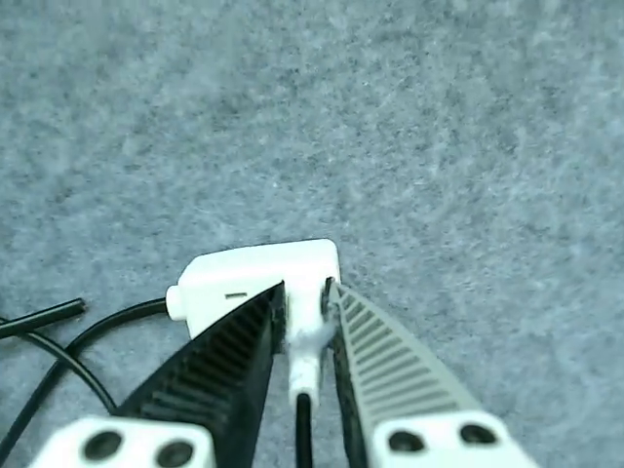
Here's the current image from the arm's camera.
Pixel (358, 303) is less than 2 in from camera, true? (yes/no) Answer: No
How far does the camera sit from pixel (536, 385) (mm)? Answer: 166 mm
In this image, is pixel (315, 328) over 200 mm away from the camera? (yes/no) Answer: No
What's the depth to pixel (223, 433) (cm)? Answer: 8 cm
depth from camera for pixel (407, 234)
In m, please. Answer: 0.15 m
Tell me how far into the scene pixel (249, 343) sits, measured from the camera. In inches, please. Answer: 4 in
